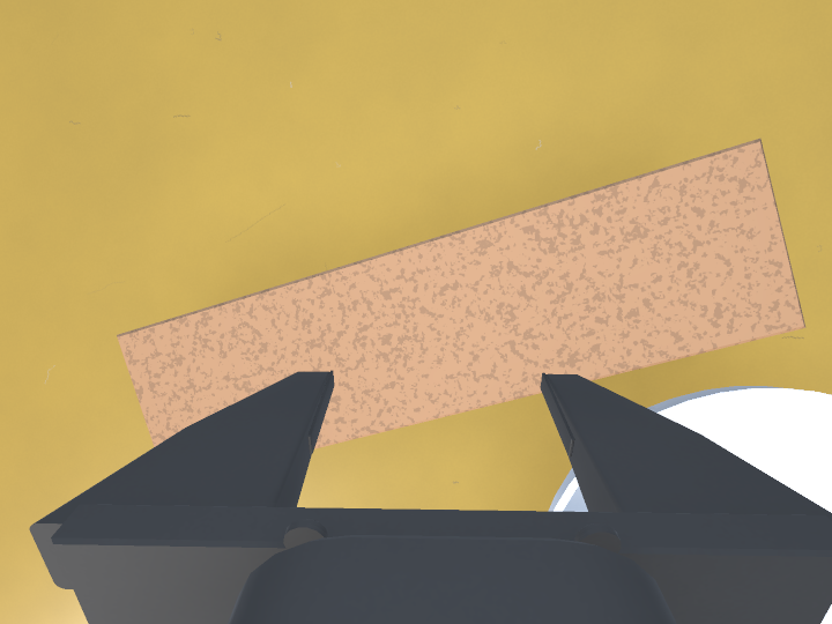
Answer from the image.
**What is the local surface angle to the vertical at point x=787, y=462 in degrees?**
40

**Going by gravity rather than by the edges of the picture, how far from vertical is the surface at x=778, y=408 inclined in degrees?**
29

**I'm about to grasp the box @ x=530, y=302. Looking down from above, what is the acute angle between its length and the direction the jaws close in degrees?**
17

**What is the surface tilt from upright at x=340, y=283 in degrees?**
90

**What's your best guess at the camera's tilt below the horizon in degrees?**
81

